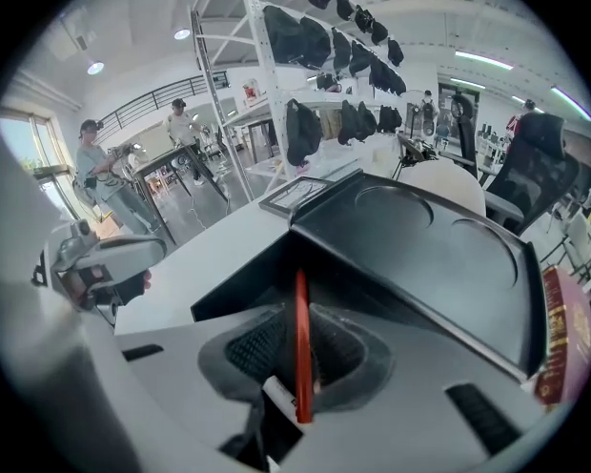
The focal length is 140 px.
A string stretched from the point at 224,295 to the point at 173,219 would measure 244.1cm.
The camera is separated from the point at 396,294 by 7.8cm.
From the viewpoint of this photo, the point at 173,219 is 177.5cm away.
The distance between the lens and the point at 224,295 is 12.5cm.
The segment joining the point at 349,192 and the point at 396,294 has a length of 12.2cm.
Ranking the point at 301,134 and the point at 422,205 by depth, the farther comes out as the point at 301,134.
